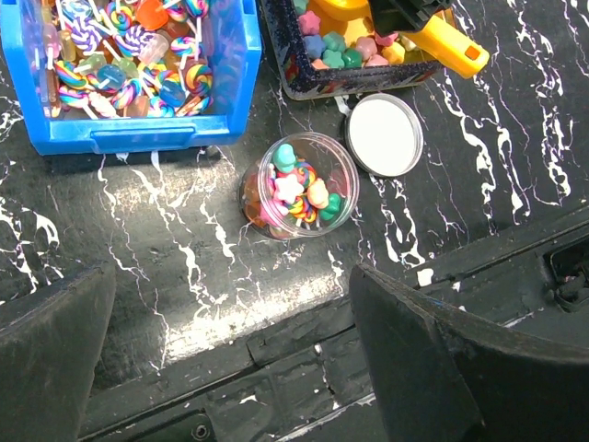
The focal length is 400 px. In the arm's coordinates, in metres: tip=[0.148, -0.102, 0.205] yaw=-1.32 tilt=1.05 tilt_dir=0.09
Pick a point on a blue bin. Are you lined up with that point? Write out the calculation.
Blue bin: pixel (118, 135)
Where the gripper would land if it went straight down: (170, 278)
Offset right in the picture ≈ -0.046 m
Offset up in the picture ≈ 0.099 m
Picture right, in the arm's axes = (cos(yaw), sin(yaw)) = (cos(-1.32), sin(-1.32)) = (0.248, -0.969)
Picture up, in the arm's axes = (-sin(yaw), cos(yaw)) = (0.969, 0.248)
Move = offset right × picture right + offset up × picture up = -0.046 × (0.248, -0.969) + 0.099 × (0.969, 0.248) = (0.085, 0.069) m
Target = tip + move = (0.148, -0.102) + (0.085, 0.069) = (0.233, -0.033) m
Distance to move = √(0.085² + 0.069²) = 0.109 m
Lined up (within 0.02 m)? 0.109 ≥ 0.02, so no
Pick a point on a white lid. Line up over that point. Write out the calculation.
White lid: pixel (383, 124)
Where the gripper would land if it went straight down: (170, 278)
Offset right in the picture ≈ 0.210 m
Offset up in the picture ≈ 0.157 m
Picture right, in the arm's axes = (cos(yaw), sin(yaw)) = (cos(-1.32), sin(-1.32)) = (0.248, -0.969)
Picture up, in the arm's axes = (-sin(yaw), cos(yaw)) = (0.969, 0.248)
Move = offset right × picture right + offset up × picture up = 0.210 × (0.248, -0.969) + 0.157 × (0.969, 0.248) = (0.204, -0.165) m
Target = tip + move = (0.148, -0.102) + (0.204, -0.165) = (0.352, -0.267) m
Distance to move = √(0.204² + (-0.165)²) = 0.262 m
Lined up already (within 0.02 m)? 0.262 ≥ 0.02, so no
